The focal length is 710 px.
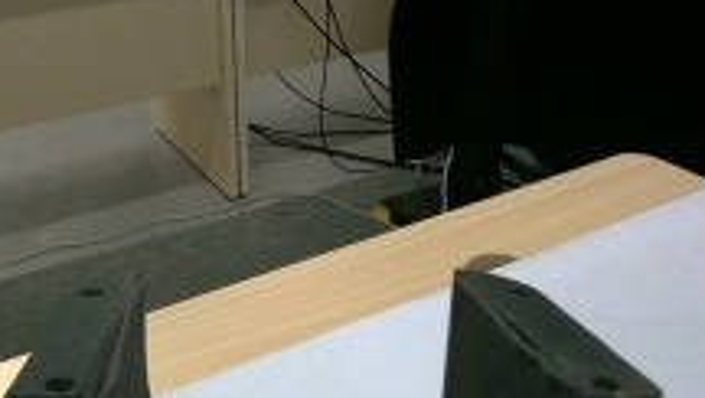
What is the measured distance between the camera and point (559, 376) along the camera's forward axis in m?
0.077

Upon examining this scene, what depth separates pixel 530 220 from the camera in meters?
0.596

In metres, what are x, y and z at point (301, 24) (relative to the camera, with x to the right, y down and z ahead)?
(-0.129, -0.423, 1.783)

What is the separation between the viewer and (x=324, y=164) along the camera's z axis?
82.98 inches

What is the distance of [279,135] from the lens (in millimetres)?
2248

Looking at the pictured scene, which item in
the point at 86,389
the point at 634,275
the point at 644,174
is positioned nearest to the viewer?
the point at 86,389

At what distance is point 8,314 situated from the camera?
1.433 meters

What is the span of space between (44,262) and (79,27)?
0.559 m

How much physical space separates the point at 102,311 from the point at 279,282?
0.422m

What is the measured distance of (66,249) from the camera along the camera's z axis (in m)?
1.668

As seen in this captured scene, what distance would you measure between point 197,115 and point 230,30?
35.2 centimetres

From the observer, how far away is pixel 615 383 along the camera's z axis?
0.076 meters

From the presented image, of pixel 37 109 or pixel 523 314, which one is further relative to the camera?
pixel 37 109

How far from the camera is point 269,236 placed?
5.763 ft

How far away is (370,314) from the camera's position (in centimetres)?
47.7

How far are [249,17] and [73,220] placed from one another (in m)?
0.689

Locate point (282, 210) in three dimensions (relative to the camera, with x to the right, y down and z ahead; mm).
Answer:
(-188, 31, 1877)

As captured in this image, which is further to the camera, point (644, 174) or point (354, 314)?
point (644, 174)

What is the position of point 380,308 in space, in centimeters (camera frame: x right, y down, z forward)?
(1.8, 7.4, 48.3)

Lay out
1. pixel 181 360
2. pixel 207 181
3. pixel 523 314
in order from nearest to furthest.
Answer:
pixel 523 314
pixel 181 360
pixel 207 181

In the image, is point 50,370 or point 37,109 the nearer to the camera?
point 50,370

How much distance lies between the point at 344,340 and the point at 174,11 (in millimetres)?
1332

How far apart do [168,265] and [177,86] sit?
0.432m
